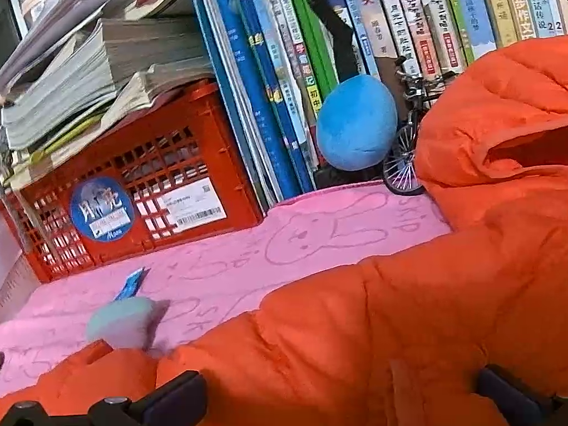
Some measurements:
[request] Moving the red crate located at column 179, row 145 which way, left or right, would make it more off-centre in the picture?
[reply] Left
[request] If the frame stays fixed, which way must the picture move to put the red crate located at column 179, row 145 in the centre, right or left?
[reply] Right
